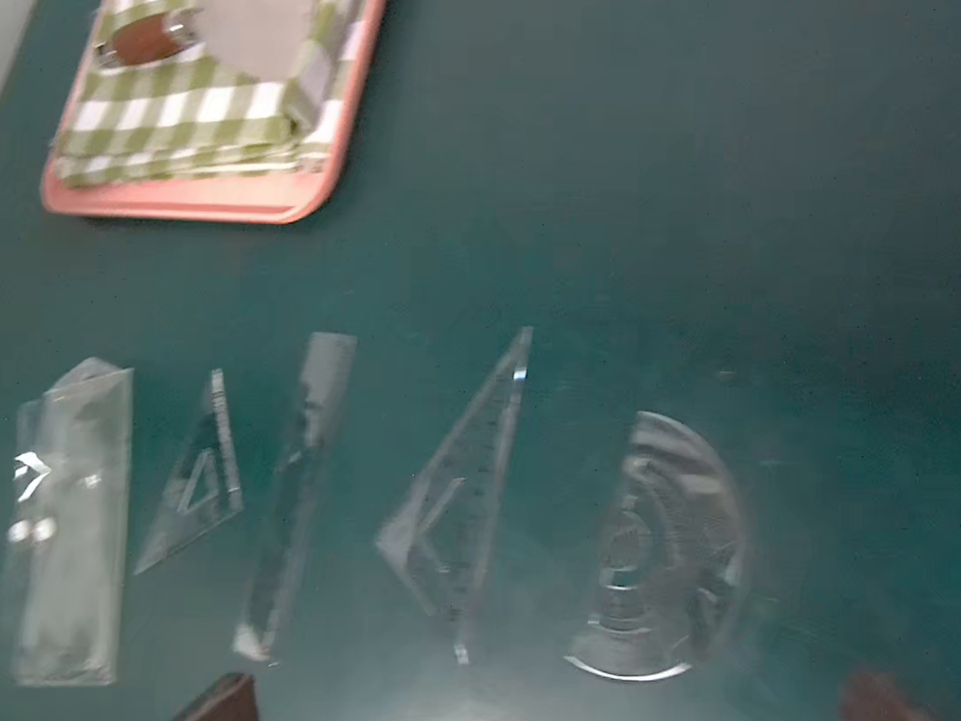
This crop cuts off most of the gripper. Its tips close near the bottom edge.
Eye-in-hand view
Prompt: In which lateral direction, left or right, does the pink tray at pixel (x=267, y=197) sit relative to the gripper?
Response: left

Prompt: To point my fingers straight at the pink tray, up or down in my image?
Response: up

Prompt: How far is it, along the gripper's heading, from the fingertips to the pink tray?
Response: 32.2 centimeters

